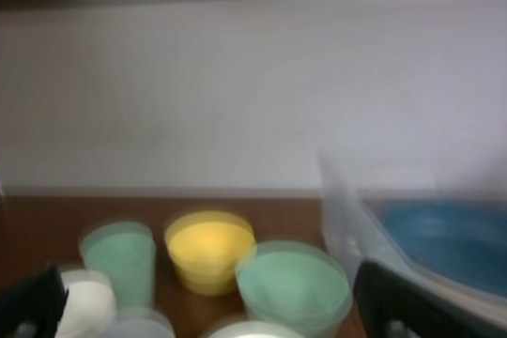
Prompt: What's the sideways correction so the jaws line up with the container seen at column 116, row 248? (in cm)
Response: 11.8 cm to the left

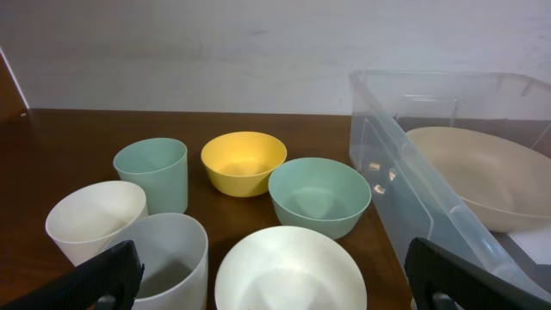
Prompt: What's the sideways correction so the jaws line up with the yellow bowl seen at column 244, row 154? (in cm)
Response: 5.2 cm to the left

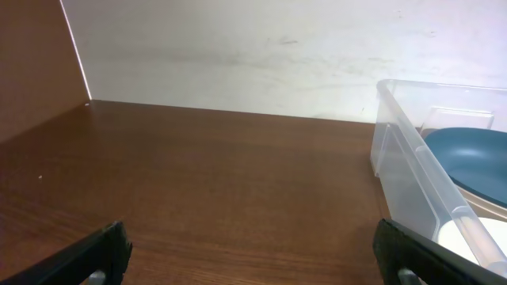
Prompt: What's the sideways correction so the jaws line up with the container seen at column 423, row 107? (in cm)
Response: 28.1 cm to the right

